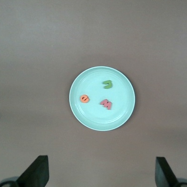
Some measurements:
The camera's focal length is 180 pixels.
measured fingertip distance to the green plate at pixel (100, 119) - 16.5 inches
